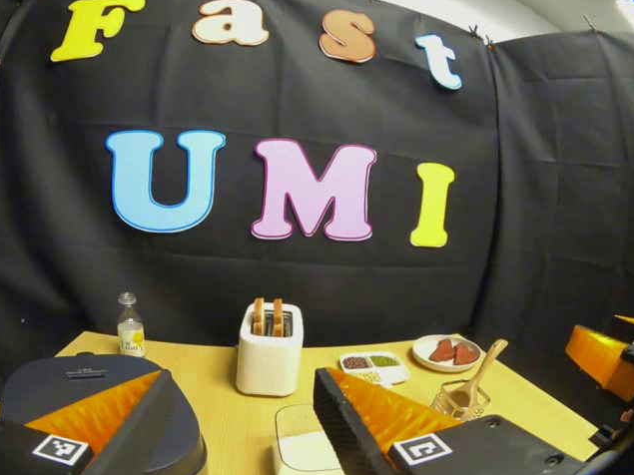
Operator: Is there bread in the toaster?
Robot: Yes, slices of bread are sticking out of the toaster.
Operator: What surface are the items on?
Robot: A light wooden table
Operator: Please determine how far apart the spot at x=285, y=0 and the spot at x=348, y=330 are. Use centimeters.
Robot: Just about 123.1 cm.
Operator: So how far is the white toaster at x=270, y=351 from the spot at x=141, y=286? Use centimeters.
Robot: 45.1 cm or so.
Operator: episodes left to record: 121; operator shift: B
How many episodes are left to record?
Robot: There are 121 episodes left to record.
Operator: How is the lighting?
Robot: The scene is brightly and fairly evenly lit.
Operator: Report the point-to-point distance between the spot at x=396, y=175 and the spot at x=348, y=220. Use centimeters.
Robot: It's about 21.9 cm.
